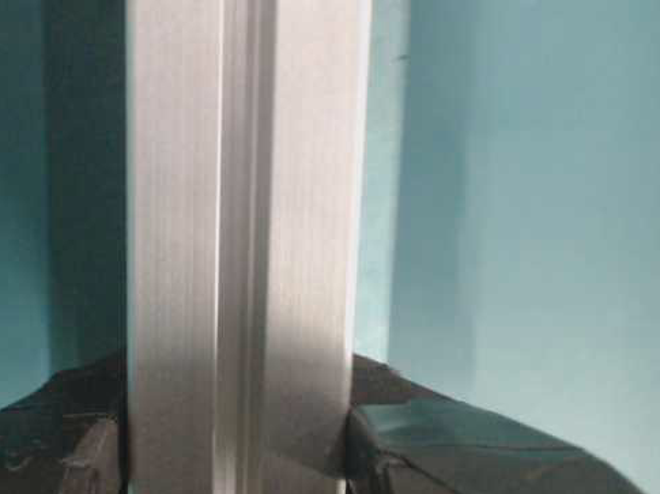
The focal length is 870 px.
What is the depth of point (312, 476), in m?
0.113
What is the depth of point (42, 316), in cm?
15.3
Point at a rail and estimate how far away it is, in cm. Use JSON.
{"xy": [240, 274], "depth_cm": 11.3}
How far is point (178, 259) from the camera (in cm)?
10.8
